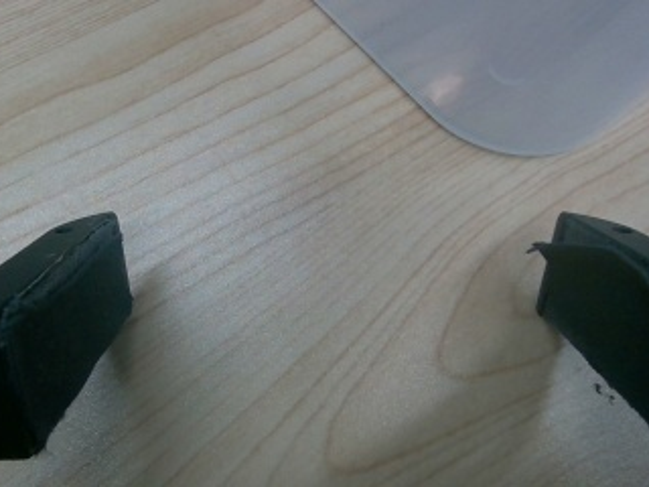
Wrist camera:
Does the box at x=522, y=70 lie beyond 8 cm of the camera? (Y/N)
Y.

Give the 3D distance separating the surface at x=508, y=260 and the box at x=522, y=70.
About 5.9 cm.

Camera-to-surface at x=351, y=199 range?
About 10.9 cm.

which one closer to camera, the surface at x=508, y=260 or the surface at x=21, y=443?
The surface at x=21, y=443.

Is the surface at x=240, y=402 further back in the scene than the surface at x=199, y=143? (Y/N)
N.

